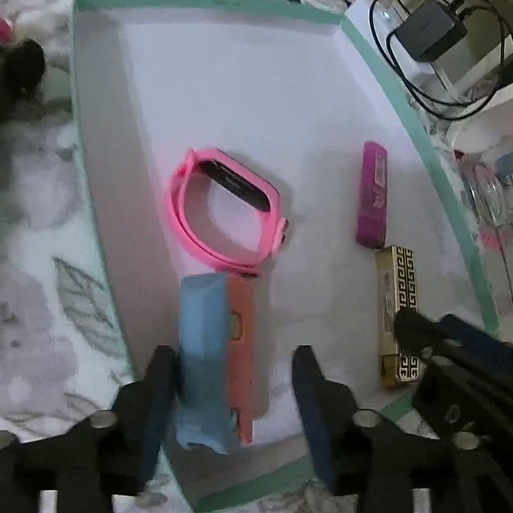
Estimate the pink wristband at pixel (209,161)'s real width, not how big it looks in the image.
approximately 5.9 centimeters
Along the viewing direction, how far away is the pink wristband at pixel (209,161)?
approximately 15.8 centimeters
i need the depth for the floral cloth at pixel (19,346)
approximately 12.7 centimeters
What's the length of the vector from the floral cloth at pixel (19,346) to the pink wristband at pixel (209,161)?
approximately 12.2 centimeters
